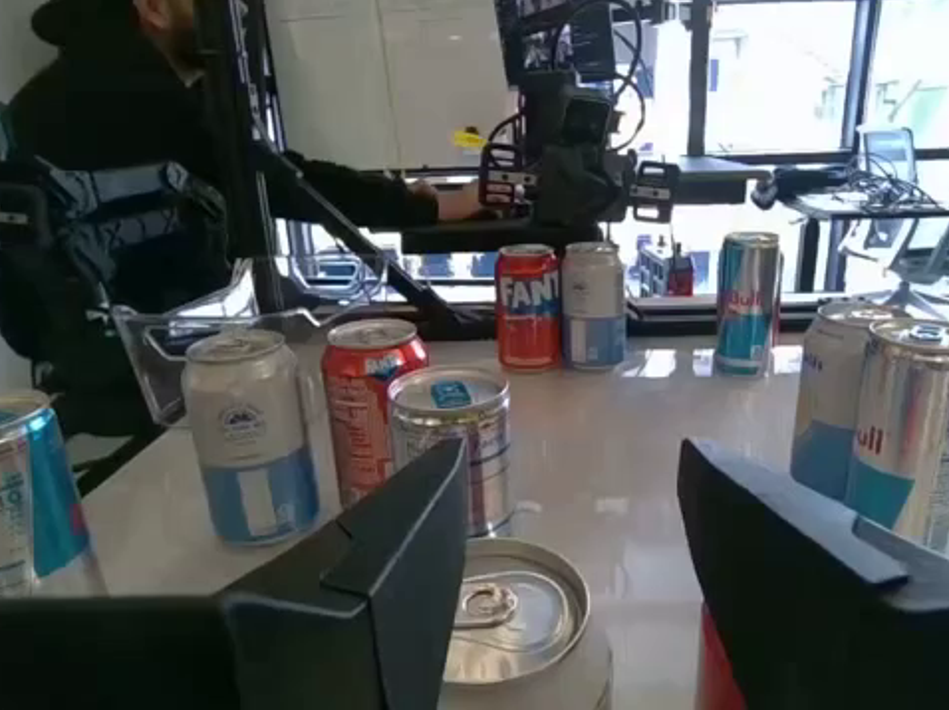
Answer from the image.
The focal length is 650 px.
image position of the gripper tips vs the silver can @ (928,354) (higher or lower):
lower
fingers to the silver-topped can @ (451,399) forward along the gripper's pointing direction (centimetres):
14.9
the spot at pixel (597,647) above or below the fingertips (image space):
below
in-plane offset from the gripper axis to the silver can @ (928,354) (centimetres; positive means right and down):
[+18.6, +5.2]
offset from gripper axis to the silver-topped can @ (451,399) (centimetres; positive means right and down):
[-4.0, +5.5]
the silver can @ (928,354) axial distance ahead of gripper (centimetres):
19.6
